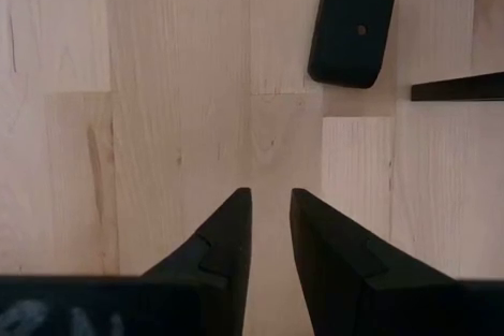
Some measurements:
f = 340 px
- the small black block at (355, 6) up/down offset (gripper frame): 6.0 cm up
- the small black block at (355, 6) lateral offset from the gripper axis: 5.8 cm to the right
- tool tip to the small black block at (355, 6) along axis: 12.0 cm
